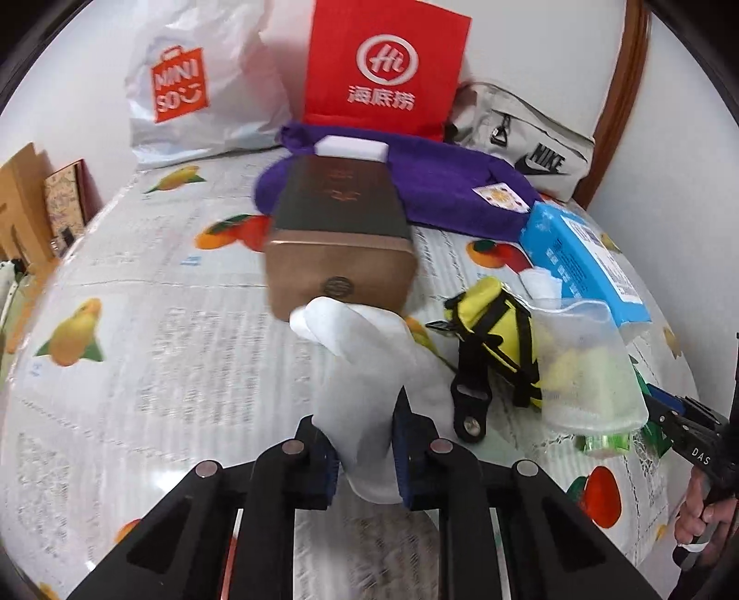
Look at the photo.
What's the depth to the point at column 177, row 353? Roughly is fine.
Roughly 6 inches
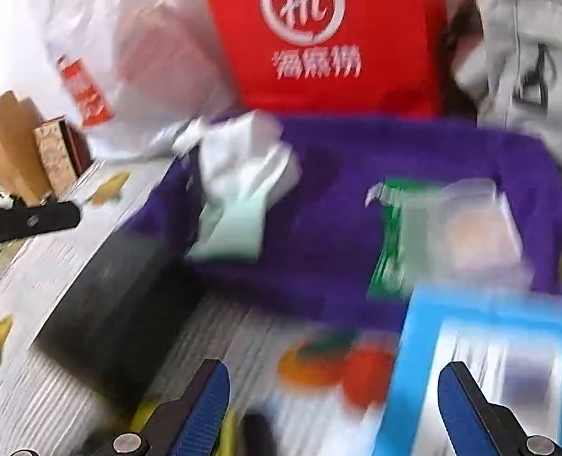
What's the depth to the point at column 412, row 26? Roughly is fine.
Roughly 12 inches
